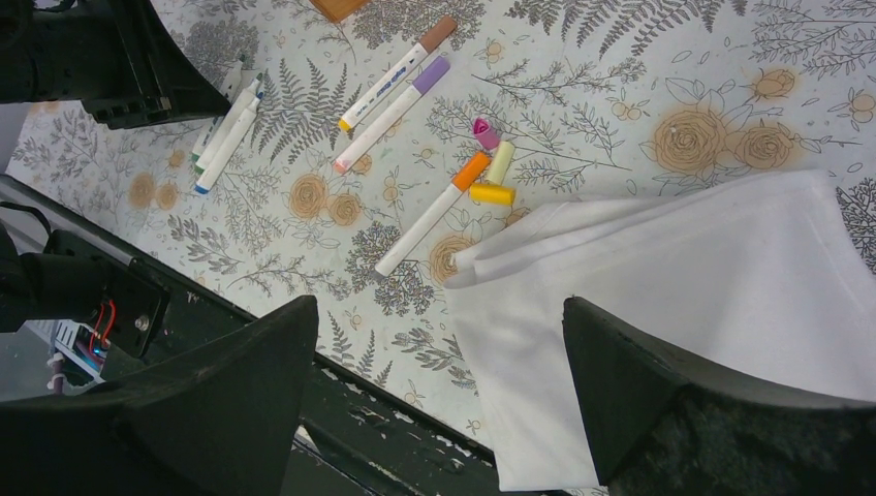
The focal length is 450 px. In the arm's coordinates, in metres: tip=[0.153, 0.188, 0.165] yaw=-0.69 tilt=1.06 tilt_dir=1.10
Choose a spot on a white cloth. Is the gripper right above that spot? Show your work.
White cloth: at (725, 268)
Where the gripper would land: (527, 309)
Error right in the picture: about 0.109 m
Error up in the picture: about 0.021 m
Picture right, in the arm's axes = (cos(yaw), sin(yaw)) = (cos(-0.69), sin(-0.69)) = (0.771, -0.637)
Picture up, in the arm's axes = (-sin(yaw), cos(yaw)) = (0.637, 0.771)
Move = error right * picture right + error up * picture up = 0.109 * (0.771, -0.637) + 0.021 * (0.637, 0.771) = (0.097, -0.053) m
Target = tip + move = (0.153, 0.188) + (0.097, -0.053) = (0.250, 0.135) m
Distance to move = sqrt(0.097^2 + (-0.053)^2) = 0.111 m
Lined up (within 0.02 m)? 0.111 >= 0.02, so no
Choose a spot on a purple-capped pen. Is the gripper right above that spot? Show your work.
Purple-capped pen: at (439, 66)
Where the gripper would land: (527, 309)
Error right in the picture: about -0.065 m
Error up in the picture: about 0.185 m
Picture right, in the arm's axes = (cos(yaw), sin(yaw)) = (cos(-0.69), sin(-0.69)) = (0.771, -0.637)
Picture up, in the arm's axes = (-sin(yaw), cos(yaw)) = (0.637, 0.771)
Move = error right * picture right + error up * picture up = -0.065 * (0.771, -0.637) + 0.185 * (0.637, 0.771) = (0.068, 0.184) m
Target = tip + move = (0.153, 0.188) + (0.068, 0.184) = (0.221, 0.372) m
Distance to move = sqrt(0.068^2 + 0.184^2) = 0.196 m
Lined up (within 0.02 m)? 0.196 >= 0.02, so no
